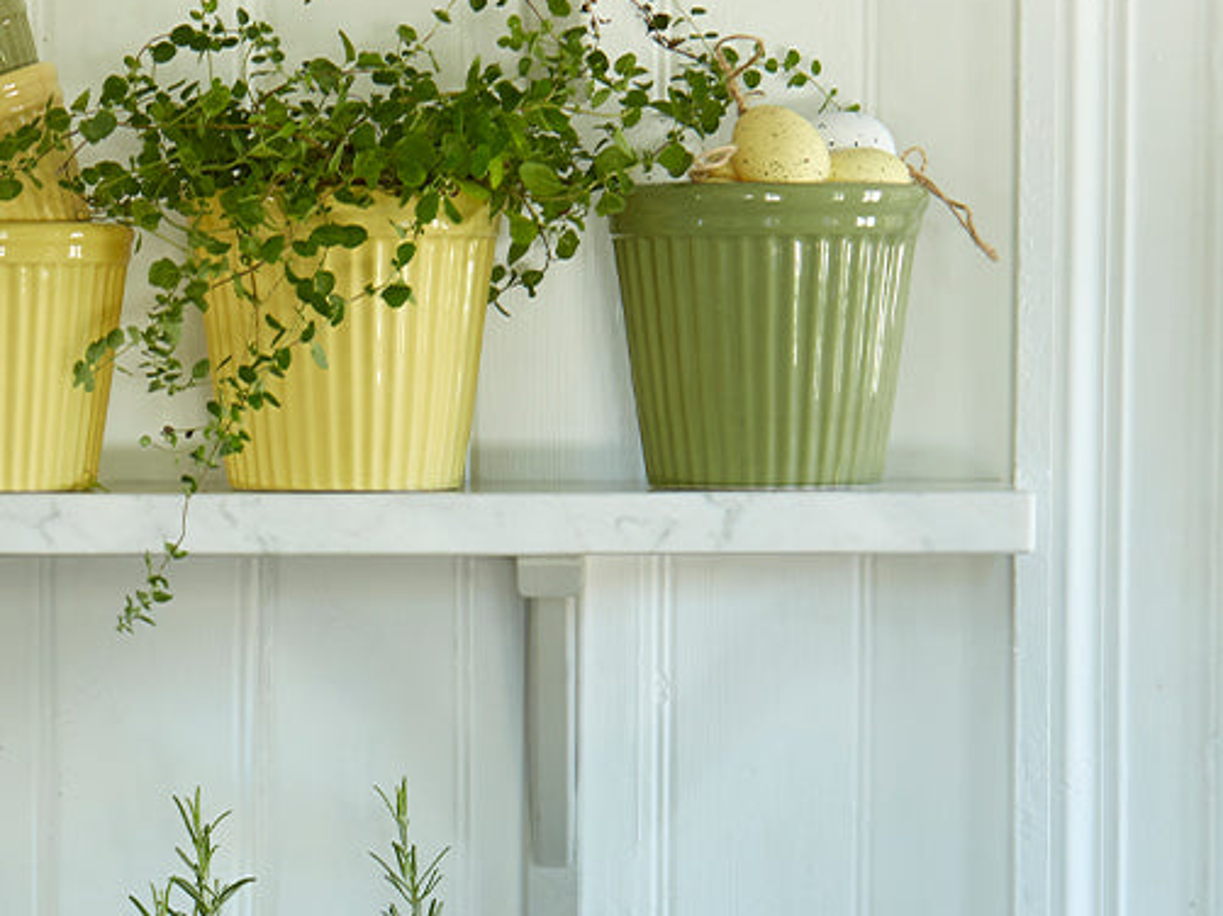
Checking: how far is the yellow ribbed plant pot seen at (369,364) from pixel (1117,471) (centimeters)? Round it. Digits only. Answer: 41
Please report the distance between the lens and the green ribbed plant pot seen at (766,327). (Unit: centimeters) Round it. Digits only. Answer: 187
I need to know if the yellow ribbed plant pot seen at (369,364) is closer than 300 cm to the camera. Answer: yes
